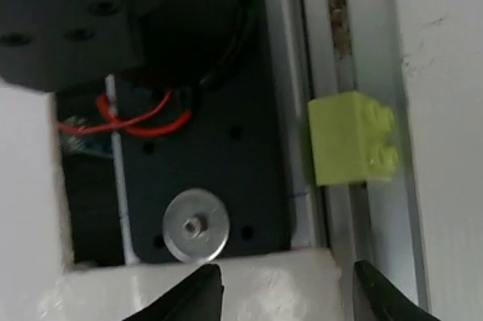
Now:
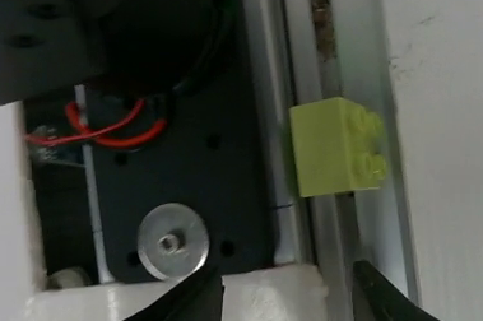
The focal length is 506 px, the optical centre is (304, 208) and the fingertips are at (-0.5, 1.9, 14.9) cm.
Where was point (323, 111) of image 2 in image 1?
[338, 105]
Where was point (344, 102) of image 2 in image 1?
[359, 97]
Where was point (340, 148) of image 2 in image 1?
[354, 140]
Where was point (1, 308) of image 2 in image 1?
[30, 289]
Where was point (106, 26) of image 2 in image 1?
[147, 23]
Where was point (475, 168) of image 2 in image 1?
[481, 161]
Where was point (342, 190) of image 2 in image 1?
[355, 180]
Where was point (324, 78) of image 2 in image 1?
[340, 74]
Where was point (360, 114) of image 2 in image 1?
[373, 108]
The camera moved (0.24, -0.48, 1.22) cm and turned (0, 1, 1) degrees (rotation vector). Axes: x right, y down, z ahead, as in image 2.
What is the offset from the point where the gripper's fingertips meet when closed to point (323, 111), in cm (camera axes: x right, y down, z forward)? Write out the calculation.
Match in image 1: (338, 105)
Lens distortion: small
Without the rotation = (338, 105) rotated by (0, -1, -1) degrees = (327, 105)
Shift in y = 105 - 111 = -6 px, too small to triangulate
Depth ≈ 17.0 cm
Right of the camera = (x - centre x) × depth / focal length = (323 - 304) × 17.0 / 506 = 0.6 cm
Down from the camera = (y - centre y) × depth / focal length = (111 - 208) × 17.0 / 506 = -3.3 cm
From the fingertips = (right, down, depth) - fingertips = (0.6, -3.3, 17.0) - (-0.5, 1.9, 14.9) = (1.1, -5.2, 2.1) cm
Between the fingers? no
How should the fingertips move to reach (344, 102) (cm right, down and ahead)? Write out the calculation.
Match in image 1: (359, 97)
Lens distortion: small
Without the rotation = (359, 97) rotated by (0, -1, -1) degrees = (348, 96)
Shift in y = 96 - 102 = -6 px, too small to triangulate
Depth ≈ 17.0 cm
Right of the camera = (x - centre x) × depth / focal length = (344 - 304) × 17.0 / 506 = 1.3 cm
Down from the camera = (y - centre y) × depth / focal length = (102 - 208) × 17.0 / 506 = -3.6 cm
From the fingertips = (right, down, depth) - fingertips = (1.3, -3.6, 17.0) - (-0.5, 1.9, 14.9) = (1.8, -5.5, 2.1) cm
Between the fingers? no
